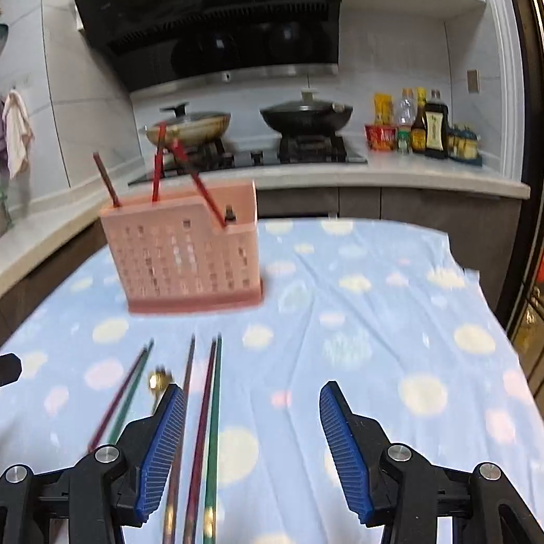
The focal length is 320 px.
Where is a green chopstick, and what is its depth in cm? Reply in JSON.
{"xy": [216, 379], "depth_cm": 30.9}
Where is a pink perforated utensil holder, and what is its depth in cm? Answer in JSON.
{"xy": [176, 259], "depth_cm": 36.9}
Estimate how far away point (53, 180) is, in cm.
85.0
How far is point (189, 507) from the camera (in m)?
0.202
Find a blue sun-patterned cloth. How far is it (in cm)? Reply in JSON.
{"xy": [369, 306], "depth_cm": 37.8}
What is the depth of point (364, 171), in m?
0.756
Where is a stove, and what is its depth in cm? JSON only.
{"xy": [291, 148], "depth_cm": 100.3}
